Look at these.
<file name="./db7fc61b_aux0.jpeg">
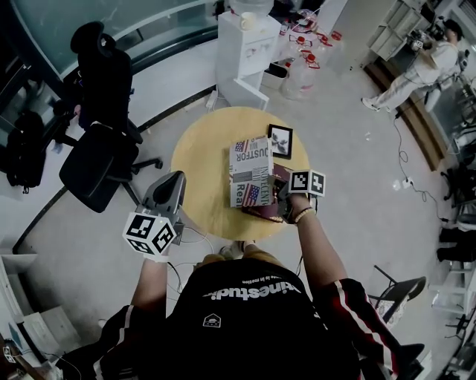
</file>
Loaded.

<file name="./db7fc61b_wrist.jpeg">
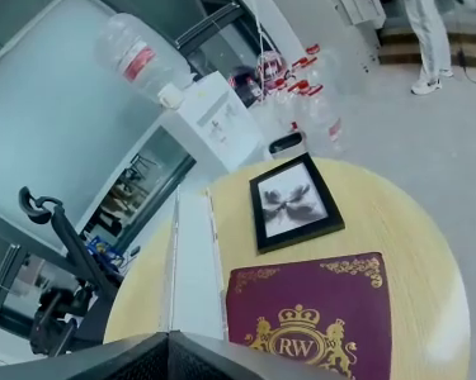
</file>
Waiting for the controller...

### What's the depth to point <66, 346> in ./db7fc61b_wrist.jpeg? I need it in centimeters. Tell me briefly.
33.4 centimetres.

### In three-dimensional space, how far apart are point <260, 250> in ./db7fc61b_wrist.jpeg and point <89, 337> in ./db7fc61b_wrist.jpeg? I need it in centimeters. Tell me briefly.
Best guess: 112.3 centimetres.

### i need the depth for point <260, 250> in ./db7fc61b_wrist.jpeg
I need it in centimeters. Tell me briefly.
Looks like 26.0 centimetres.

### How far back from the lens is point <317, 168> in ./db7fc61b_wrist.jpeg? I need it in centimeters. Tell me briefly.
32.8 centimetres.

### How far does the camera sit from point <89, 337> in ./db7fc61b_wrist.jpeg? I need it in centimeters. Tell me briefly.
Looks like 62.3 centimetres.

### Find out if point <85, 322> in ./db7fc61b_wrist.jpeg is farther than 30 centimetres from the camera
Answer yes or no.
Yes.

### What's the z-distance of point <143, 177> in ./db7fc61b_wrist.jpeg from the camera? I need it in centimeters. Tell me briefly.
151.2 centimetres from the camera.

